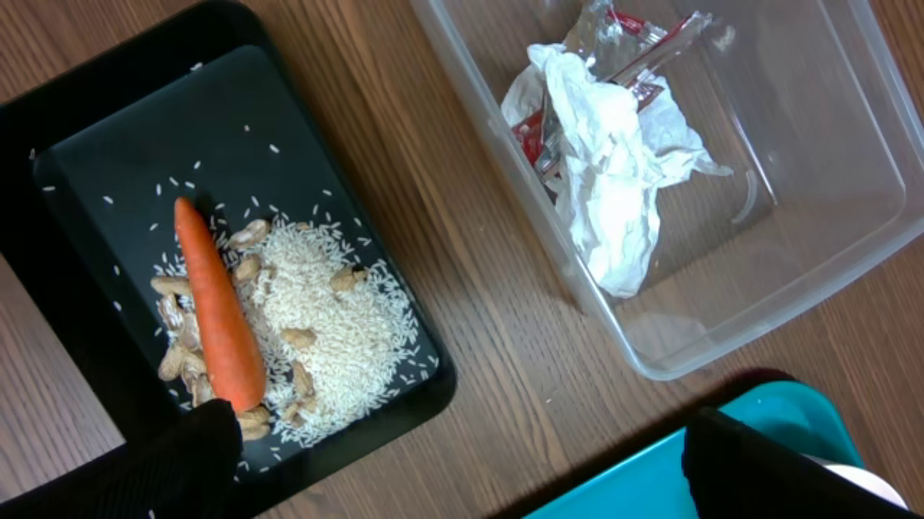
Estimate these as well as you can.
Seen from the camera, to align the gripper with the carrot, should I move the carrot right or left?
right

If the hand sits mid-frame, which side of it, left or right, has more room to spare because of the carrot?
right

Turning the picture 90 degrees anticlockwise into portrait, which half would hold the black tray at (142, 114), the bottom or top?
bottom

